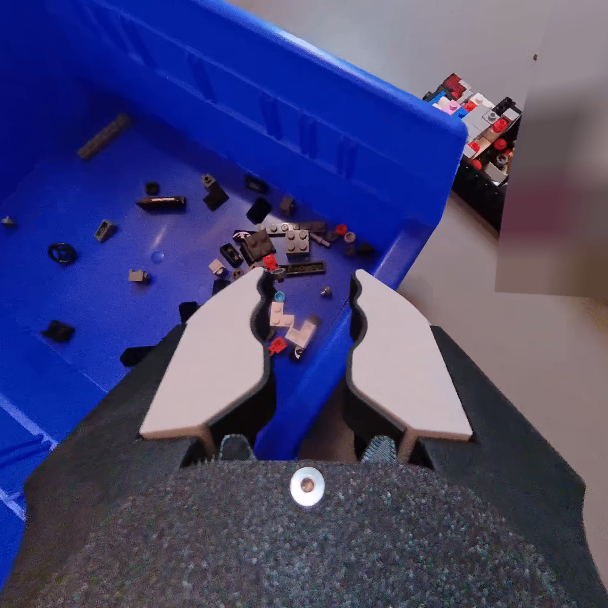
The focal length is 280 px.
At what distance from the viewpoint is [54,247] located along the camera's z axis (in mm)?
202

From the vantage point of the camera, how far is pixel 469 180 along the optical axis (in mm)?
176

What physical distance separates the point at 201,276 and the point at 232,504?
0.570ft

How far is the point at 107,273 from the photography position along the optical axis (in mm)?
207

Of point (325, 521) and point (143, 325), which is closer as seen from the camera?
point (325, 521)

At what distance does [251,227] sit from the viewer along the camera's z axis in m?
0.203

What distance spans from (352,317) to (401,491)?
0.062m

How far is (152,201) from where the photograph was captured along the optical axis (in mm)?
203

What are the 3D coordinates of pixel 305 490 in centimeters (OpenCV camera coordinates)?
(0.1, 3.4, 5.3)

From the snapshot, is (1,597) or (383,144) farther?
(383,144)

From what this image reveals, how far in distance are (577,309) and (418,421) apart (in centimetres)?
19.1

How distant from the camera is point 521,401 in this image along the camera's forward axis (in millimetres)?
173

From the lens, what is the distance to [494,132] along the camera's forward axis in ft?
0.581

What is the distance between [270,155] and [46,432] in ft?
0.626

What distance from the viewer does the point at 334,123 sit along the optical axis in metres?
0.124

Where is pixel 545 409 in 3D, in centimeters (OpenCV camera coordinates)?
(15.0, 6.4, 17.1)

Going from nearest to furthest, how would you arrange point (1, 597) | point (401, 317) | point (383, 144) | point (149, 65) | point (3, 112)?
point (1, 597)
point (401, 317)
point (383, 144)
point (149, 65)
point (3, 112)
